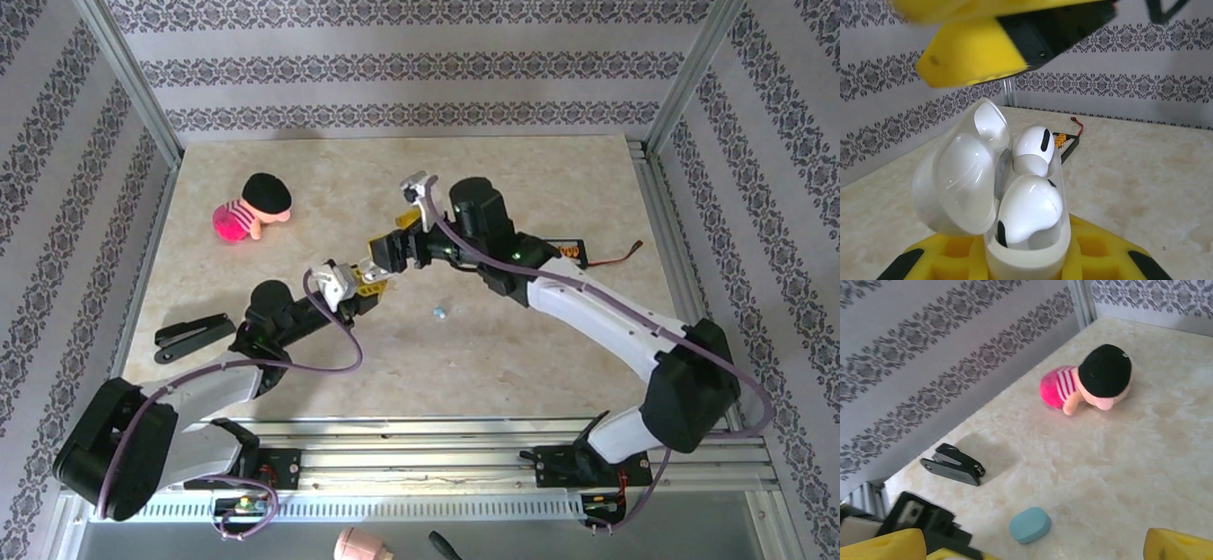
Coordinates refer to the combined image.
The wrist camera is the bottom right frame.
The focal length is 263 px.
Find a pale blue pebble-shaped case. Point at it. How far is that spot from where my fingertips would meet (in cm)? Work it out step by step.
Where the fingertips would meet: at (1035, 541), depth ≈ 9.3 cm
Pale blue pebble-shaped case: at (1029, 525), depth ≈ 37.2 cm
Forward = object depth − fingertip depth = 37.2 − 9.3 = 27.9 cm
Right of the fingertips ≈ -0.5 cm
Down from the fingertips ≈ 8.1 cm
Straight-line distance = √(forward² + right² + down²) = √(27.9² + (-0.5)² + 8.1²) = 29.1 cm
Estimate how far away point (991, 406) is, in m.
0.639
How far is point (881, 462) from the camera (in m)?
0.637
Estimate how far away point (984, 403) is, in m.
0.714
